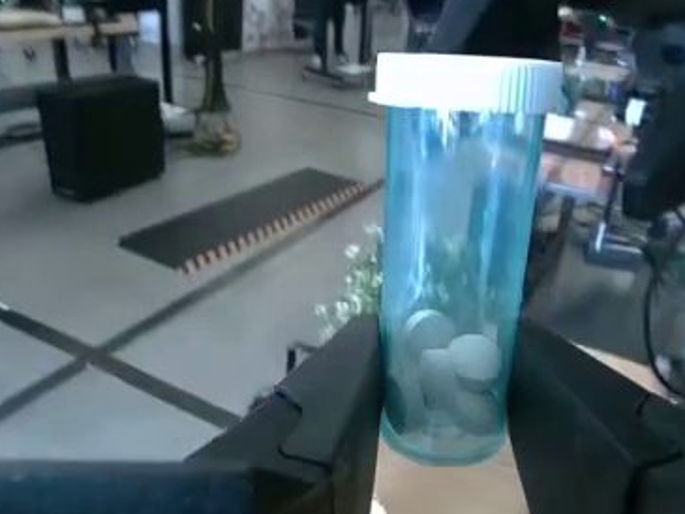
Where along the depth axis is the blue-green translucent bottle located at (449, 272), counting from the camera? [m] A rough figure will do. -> 0.09
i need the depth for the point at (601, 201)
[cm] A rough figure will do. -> 148
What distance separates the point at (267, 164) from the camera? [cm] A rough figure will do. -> 393
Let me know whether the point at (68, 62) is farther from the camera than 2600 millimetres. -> yes
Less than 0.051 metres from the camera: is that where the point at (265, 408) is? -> no
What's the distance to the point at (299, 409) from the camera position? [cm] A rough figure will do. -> 7
